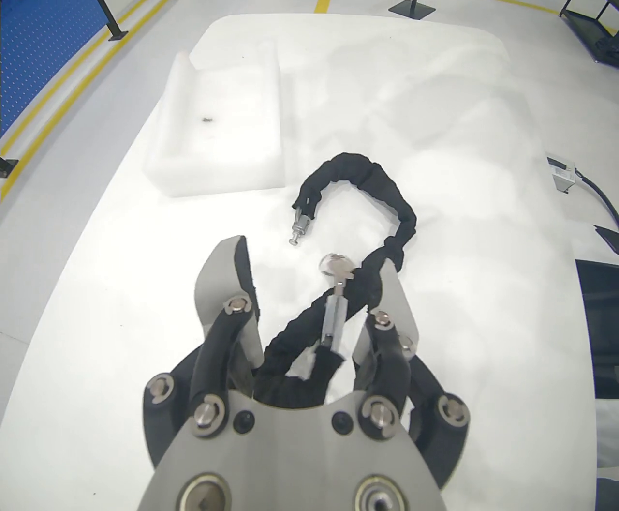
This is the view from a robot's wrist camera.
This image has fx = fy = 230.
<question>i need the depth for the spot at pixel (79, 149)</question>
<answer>128.1 centimeters</answer>
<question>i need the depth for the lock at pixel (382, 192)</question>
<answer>26.5 centimeters</answer>
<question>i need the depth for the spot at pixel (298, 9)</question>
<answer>173.4 centimeters</answer>
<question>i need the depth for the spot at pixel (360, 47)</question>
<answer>39.9 centimeters</answer>
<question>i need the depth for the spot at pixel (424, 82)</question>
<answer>35.4 centimeters</answer>
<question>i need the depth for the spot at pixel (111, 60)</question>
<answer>166.3 centimeters</answer>
